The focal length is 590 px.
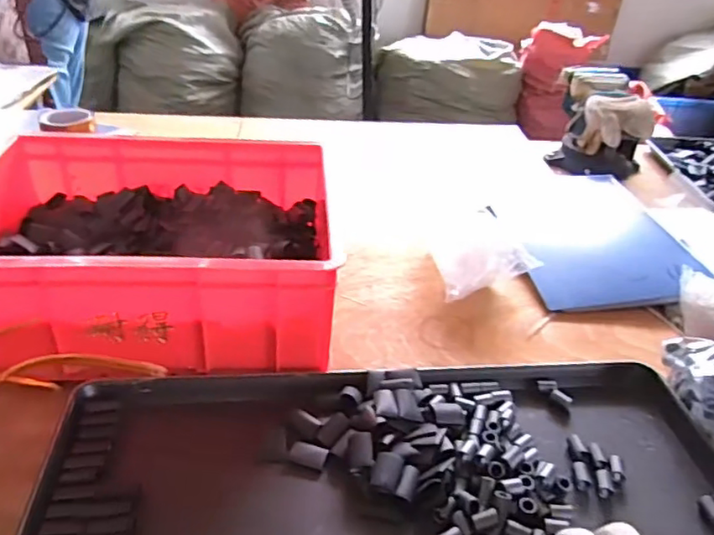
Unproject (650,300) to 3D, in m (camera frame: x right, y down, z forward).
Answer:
(0.373, 0.042, 0.757)

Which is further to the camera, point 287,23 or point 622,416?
point 287,23

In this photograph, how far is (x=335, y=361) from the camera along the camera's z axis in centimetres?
64.6

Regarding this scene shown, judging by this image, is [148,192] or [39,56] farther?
[39,56]

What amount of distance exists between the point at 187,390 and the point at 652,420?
1.515ft

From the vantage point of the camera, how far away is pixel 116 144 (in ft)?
2.367

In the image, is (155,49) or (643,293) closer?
(643,293)

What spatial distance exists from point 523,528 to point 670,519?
0.139m

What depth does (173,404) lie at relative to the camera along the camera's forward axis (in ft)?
1.823

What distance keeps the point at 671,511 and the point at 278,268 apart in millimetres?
405

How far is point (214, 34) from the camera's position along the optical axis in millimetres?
2301

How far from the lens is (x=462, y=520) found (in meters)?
0.476

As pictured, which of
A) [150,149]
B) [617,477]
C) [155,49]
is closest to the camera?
[617,477]

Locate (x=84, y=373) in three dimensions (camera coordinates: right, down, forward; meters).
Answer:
(-0.271, 0.106, 0.577)

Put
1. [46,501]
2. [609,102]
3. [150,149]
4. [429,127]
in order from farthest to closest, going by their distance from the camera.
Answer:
[429,127], [609,102], [150,149], [46,501]

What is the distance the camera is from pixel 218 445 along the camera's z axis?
52.6 cm

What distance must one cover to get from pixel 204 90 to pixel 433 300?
6.202 ft

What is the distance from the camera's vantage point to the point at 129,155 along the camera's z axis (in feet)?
2.388

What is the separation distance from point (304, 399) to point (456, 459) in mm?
154

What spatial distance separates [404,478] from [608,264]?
18.53 inches

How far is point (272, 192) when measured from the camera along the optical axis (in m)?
0.780

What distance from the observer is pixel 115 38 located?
2215 millimetres

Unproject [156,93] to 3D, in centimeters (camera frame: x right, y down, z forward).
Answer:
(-79.3, -68.7, 229.8)
